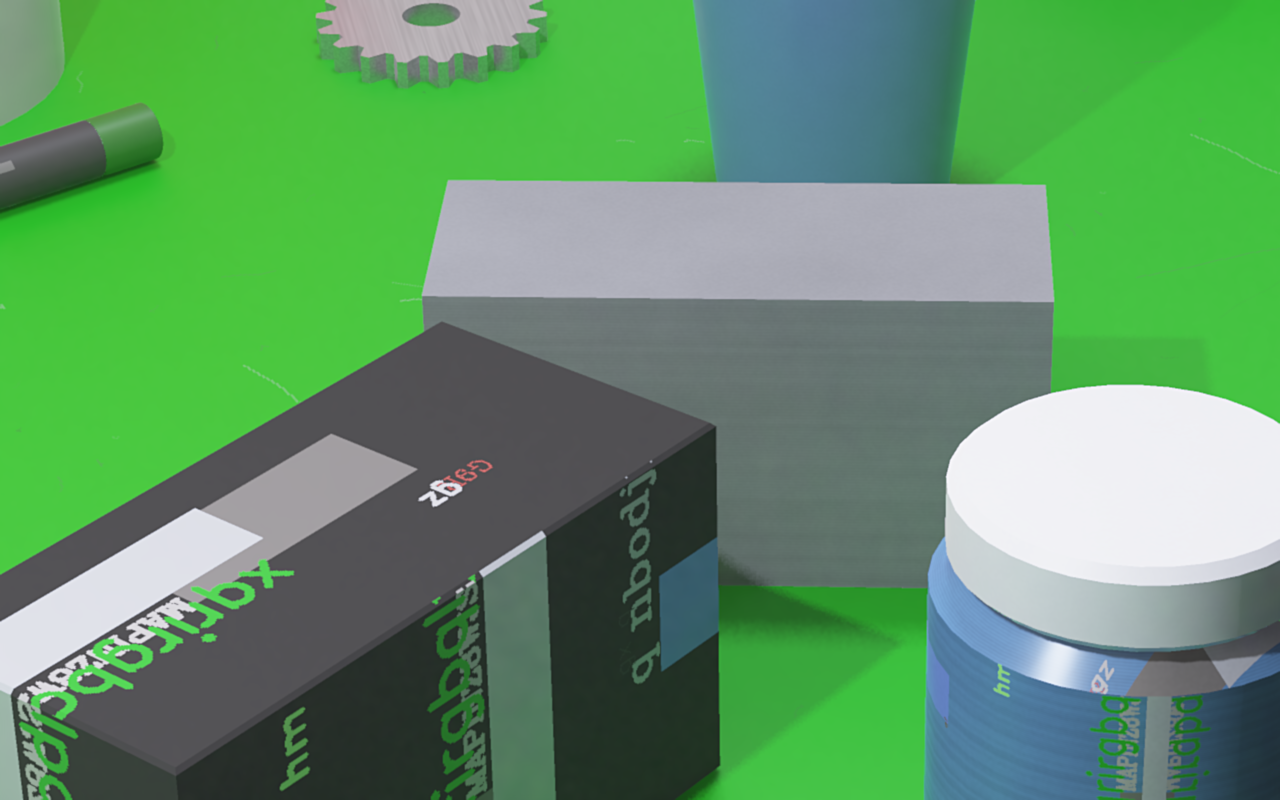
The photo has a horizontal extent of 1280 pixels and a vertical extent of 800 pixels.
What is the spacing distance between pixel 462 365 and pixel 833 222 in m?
0.102

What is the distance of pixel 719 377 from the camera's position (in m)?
0.748

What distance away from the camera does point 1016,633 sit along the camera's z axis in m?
0.589

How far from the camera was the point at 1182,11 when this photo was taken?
1011mm

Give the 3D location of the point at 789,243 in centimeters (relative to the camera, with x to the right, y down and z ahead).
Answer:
(2.9, -3.1, 75.9)

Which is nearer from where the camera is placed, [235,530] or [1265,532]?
[1265,532]

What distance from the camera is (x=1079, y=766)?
1.932ft

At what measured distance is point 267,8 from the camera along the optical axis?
3.362 feet

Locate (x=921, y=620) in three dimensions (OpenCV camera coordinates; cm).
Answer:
(5.5, 4.3, 75.9)

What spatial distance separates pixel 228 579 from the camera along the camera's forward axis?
0.637 metres

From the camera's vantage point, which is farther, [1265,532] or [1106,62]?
[1106,62]

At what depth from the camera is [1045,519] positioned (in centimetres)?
58.7

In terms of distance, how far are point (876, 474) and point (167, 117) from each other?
0.918ft

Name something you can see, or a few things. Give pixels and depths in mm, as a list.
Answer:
- gear [430, 38]: 988 mm

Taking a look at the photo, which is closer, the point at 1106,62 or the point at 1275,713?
the point at 1275,713

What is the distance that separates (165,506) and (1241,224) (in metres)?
0.336

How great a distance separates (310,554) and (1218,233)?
12.80 inches

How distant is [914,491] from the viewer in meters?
0.758
